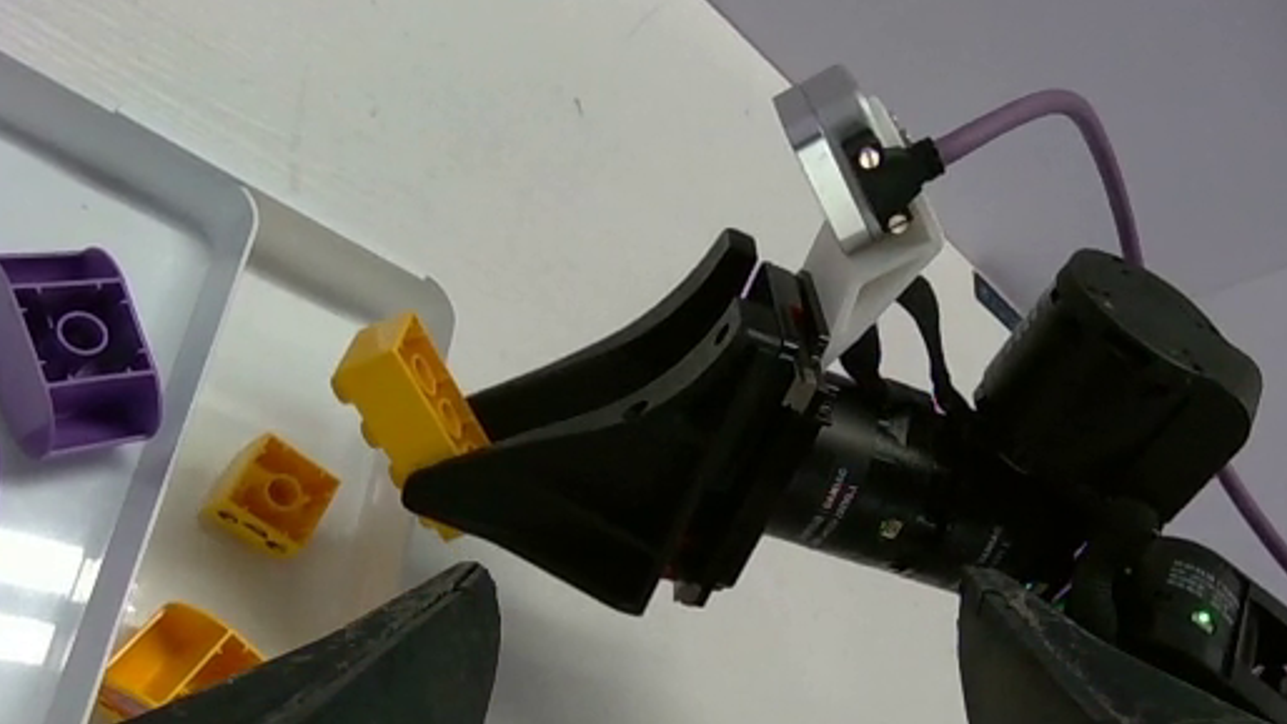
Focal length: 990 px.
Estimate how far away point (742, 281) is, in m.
0.31
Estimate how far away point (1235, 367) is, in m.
0.28
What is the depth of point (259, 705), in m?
0.09
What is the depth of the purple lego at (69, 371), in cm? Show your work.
True size ≈ 6.2 cm
Edge pixels: (49, 254), (83, 449)
Size in pixels = √((83 - 49)² + (449 - 254)²) = 198 px
Distance from the camera = focal length · true size / size in pixels = 990 · 6.2 / 198 = 31.0 cm
